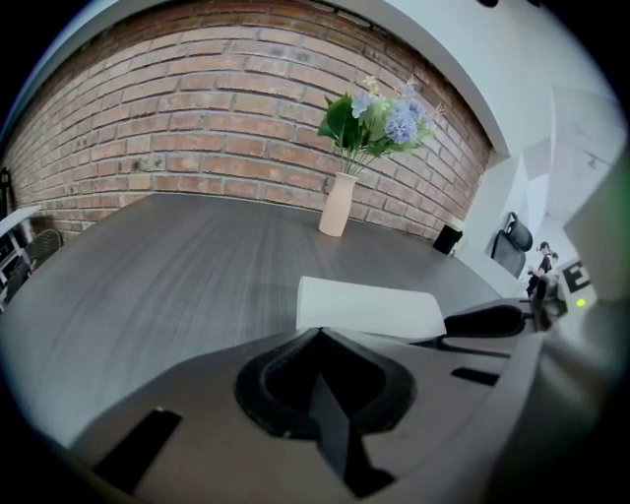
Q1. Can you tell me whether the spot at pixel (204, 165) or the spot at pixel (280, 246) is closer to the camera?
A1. Pretty sure it's the spot at pixel (280, 246).

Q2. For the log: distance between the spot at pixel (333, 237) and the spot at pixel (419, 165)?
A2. That's roughly 19.1 inches.

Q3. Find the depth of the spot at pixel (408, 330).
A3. The depth is 4.9 inches.

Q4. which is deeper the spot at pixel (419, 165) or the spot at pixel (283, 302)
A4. That would be the spot at pixel (419, 165).

